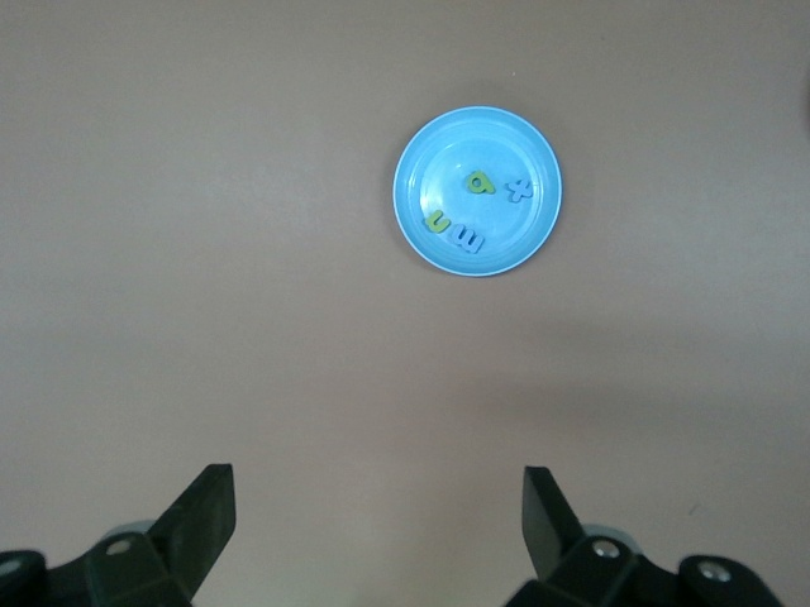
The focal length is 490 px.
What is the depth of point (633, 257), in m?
0.605
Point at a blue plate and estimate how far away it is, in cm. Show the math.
Location: (476, 180)
Edges: (477, 106), (477, 276)
Size in the image = 276 - 106 = 170 px
Physical size ≈ 20.1 cm
Distance = focal length · physical size / size in the image = 490 · 20.1 / 170 = 57.9 cm
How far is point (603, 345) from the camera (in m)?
0.620
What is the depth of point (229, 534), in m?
0.149
